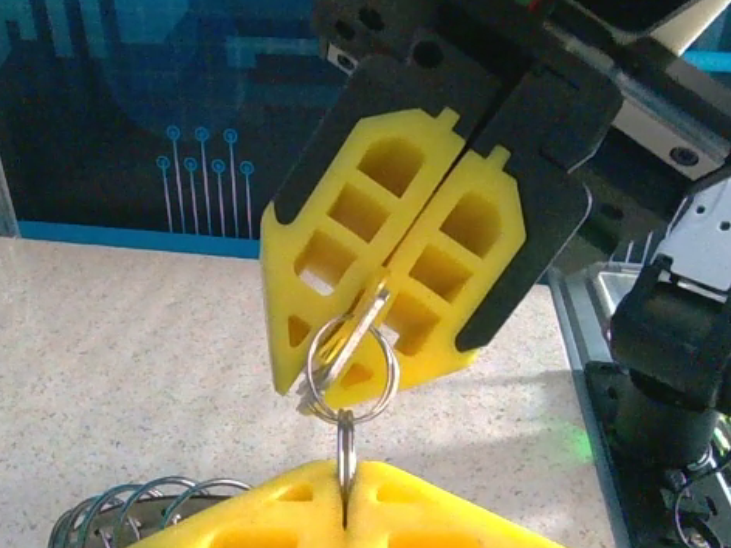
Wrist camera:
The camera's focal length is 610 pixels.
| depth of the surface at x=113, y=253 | 72 cm |
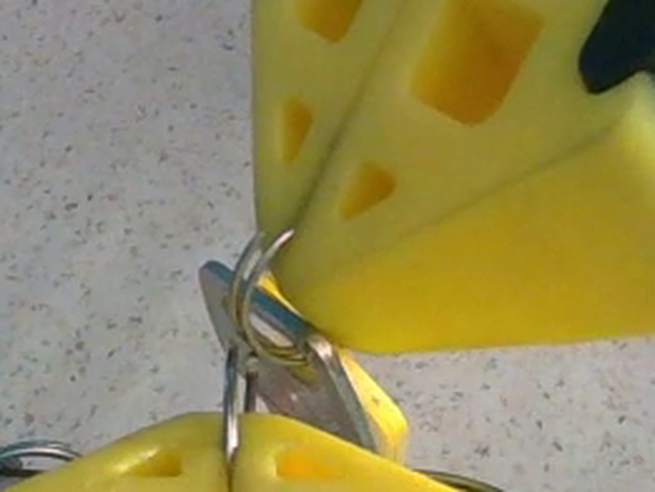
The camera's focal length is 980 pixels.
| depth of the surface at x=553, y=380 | 33 cm |
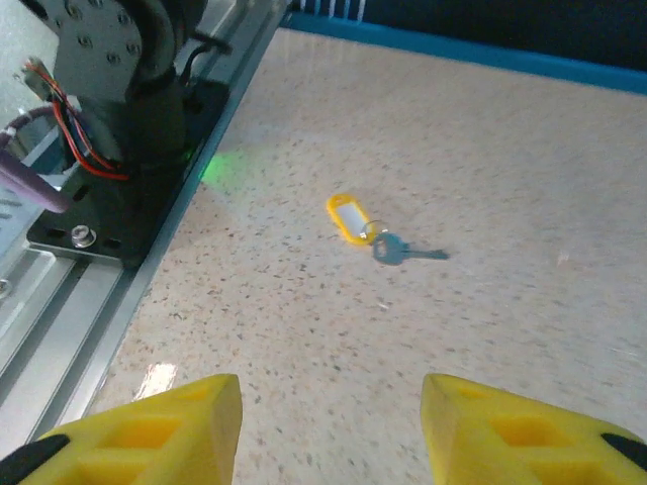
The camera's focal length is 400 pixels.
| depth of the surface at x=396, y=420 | 20 cm |
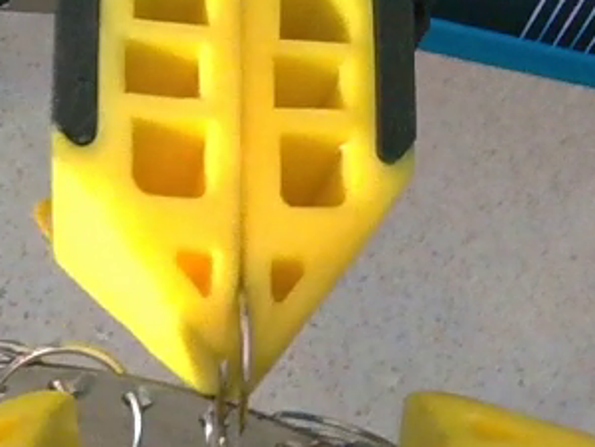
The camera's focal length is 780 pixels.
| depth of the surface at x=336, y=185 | 11 cm |
